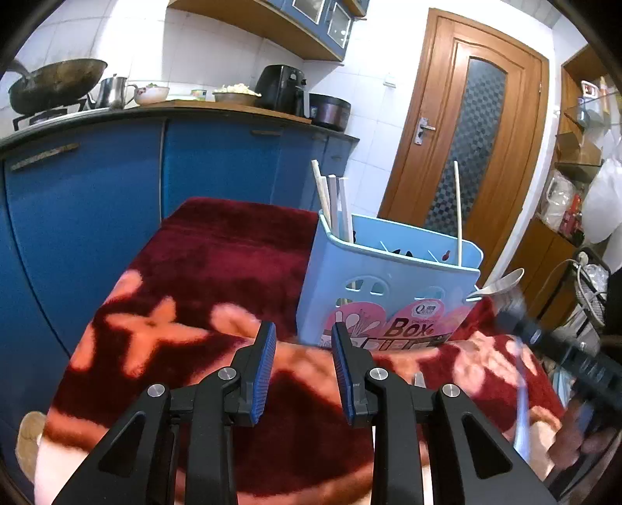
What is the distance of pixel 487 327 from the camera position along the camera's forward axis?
0.295 metres

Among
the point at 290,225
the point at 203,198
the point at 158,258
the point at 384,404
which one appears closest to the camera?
the point at 384,404

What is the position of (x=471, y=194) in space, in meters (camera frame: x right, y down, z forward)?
(0.999, -0.434, 1.147)

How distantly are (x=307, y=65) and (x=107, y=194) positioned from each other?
159.8 cm

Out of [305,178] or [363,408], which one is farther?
[305,178]

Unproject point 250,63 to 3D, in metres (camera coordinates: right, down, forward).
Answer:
(-0.302, -1.113, 0.939)

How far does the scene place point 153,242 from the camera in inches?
10.97

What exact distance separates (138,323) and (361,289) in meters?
0.195

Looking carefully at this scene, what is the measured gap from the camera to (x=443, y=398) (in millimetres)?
58

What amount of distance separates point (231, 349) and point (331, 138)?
1178 millimetres

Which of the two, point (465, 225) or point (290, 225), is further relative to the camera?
point (465, 225)

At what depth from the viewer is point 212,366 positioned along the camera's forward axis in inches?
6.45

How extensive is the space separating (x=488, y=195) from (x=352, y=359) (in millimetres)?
1530

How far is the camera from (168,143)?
43.0 centimetres

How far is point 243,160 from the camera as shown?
67.5cm

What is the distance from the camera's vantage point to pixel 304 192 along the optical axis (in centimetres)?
113.0

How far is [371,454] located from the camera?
126 mm

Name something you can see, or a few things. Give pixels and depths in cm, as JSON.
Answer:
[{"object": "white spoon", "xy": [502, 282], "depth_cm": 19.1}, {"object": "red patterned blanket", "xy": [218, 264], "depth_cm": 27.5}, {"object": "light blue utensil box", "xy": [373, 295], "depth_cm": 17.7}]
